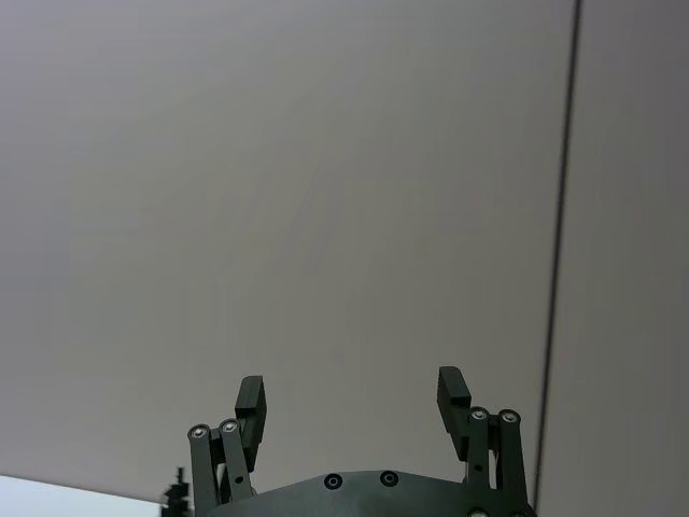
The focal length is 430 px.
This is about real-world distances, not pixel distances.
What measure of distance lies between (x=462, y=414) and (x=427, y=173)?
0.737 ft

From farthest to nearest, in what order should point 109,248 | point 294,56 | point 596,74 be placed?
point 109,248, point 294,56, point 596,74

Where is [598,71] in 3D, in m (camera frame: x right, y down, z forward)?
(0.180, -0.132, 0.296)

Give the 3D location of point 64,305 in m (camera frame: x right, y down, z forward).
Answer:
(-0.285, 0.048, 0.430)

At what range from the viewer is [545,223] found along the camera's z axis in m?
0.319

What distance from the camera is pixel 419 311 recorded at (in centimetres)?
35.0

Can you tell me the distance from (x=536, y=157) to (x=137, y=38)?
1.146 feet

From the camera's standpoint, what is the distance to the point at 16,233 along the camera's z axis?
0.428m

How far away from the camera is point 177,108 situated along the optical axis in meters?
0.370

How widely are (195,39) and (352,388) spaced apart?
32.9 cm

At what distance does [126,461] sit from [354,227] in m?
0.349

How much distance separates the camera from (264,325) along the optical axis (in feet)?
1.258

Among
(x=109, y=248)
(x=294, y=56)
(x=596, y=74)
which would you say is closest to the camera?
(x=596, y=74)

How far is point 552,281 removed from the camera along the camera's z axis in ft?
1.061

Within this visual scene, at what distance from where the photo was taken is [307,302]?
37.1 centimetres

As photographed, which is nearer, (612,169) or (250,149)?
(612,169)

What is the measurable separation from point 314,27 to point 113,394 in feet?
1.315

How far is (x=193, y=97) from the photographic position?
0.365 m

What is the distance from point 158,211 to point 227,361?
6.03 inches

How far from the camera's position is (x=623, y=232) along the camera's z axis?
1.008ft

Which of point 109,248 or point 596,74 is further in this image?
point 109,248

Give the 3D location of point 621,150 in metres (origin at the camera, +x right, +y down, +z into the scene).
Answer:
(0.199, -0.078, 0.300)
